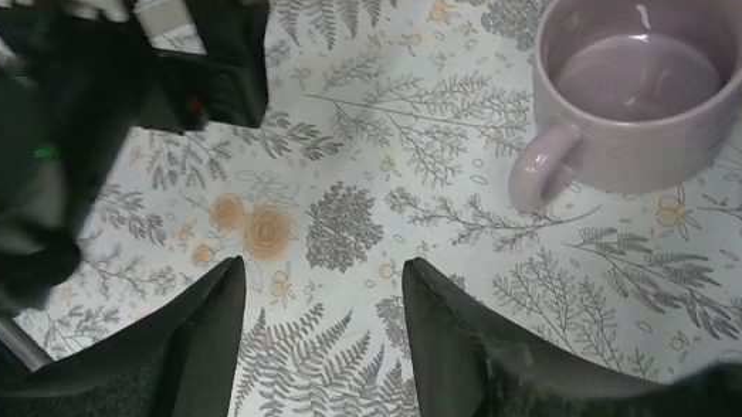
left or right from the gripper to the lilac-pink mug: Right
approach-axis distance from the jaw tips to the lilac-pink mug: 19.7 cm
